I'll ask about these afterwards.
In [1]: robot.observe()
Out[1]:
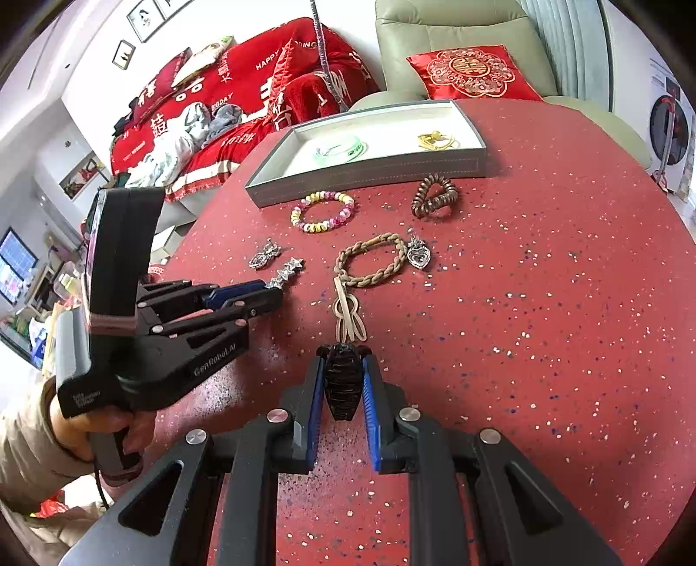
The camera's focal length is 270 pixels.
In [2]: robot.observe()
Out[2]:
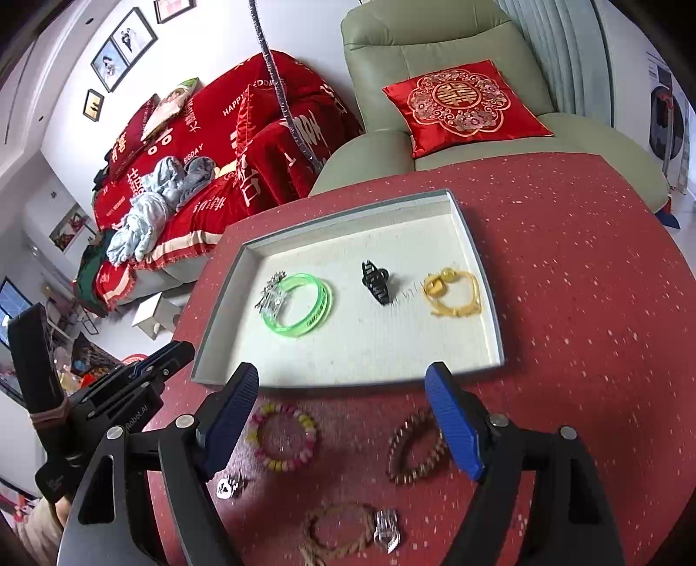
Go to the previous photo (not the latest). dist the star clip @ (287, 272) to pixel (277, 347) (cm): 7.2
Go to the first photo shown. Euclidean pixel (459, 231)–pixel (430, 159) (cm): 9.0
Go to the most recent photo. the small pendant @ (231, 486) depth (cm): 19.0
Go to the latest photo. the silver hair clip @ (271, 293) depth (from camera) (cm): 31.1
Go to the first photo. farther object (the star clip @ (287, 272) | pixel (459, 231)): star clip @ (287, 272)
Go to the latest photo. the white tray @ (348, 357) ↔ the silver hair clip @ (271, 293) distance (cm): 13.3
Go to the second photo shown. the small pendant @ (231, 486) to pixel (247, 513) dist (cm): 3.2
